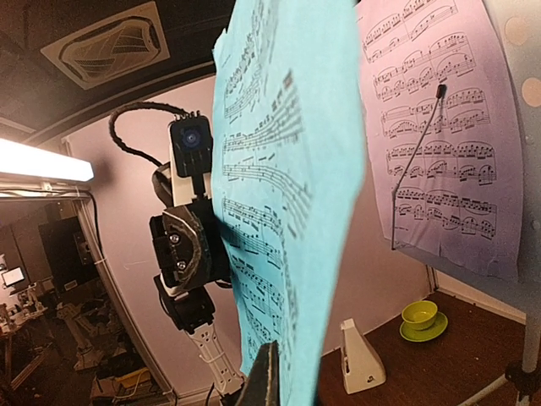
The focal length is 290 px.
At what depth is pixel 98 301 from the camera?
1044mm

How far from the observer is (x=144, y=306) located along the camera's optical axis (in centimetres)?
76.1

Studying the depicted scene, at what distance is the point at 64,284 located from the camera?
0.713m

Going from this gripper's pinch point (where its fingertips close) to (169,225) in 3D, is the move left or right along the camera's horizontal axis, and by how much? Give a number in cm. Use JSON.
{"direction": "left", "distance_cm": 8.5}

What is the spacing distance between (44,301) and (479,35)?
4.239 m

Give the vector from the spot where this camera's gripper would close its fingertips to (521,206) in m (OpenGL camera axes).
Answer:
(0.180, 0.050, -0.065)

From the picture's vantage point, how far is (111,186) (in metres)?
0.742

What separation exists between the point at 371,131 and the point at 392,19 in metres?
0.147

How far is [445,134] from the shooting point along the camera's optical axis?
225 mm

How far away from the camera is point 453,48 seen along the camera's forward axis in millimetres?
177

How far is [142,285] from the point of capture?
76.1cm

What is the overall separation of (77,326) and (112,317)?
223mm

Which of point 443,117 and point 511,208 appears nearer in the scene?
point 511,208

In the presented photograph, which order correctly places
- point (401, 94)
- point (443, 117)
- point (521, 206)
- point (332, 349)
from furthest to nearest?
1. point (332, 349)
2. point (401, 94)
3. point (443, 117)
4. point (521, 206)

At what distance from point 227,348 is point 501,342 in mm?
807

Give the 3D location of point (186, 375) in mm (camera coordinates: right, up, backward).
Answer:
(-286, -563, -783)

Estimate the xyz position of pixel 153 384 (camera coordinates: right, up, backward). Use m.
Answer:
(-0.456, -0.688, -0.861)

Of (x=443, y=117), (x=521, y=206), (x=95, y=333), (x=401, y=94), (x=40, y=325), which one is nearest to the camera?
(x=521, y=206)

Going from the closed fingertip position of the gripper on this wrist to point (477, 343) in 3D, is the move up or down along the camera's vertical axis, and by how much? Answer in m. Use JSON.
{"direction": "down", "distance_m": 0.323}

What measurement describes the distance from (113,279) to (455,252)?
0.846 metres

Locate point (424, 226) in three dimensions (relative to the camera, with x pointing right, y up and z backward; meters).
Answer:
(0.163, -0.027, -0.283)

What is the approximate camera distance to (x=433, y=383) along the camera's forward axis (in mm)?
519

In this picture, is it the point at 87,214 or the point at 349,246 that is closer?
the point at 87,214

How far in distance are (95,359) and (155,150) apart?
103.2 centimetres

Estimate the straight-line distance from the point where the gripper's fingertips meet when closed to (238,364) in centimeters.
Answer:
89.3

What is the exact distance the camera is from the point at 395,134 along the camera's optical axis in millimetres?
300

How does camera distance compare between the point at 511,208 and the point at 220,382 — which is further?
the point at 220,382
